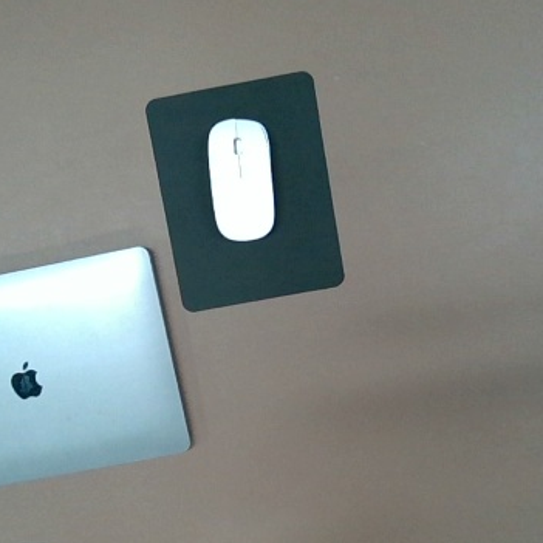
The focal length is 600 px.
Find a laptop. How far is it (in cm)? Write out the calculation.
Position in the image: (27, 375)
Endpoints: (1, 274), (43, 477)
Span in the image = √((43 − 1)² + (477 − 274)²) = 207 px
Actual span ≈ 21.1 cm
Depth = focal length × actual span / span in the image = 600 × 21.1 / 207 = 61.2 cm
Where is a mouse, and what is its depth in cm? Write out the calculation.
Position in the image: (239, 150)
Endpoints: (236, 117), (246, 241)
Span in the image = √((246 − 236)² + (241 − 117)²) = 124 px
Actual span ≈ 11.3 cm
Depth = focal length × actual span / span in the image = 600 × 11.3 / 124 = 54.7 cm
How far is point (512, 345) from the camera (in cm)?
60.8
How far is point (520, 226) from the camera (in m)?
0.592
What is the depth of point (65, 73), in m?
0.569
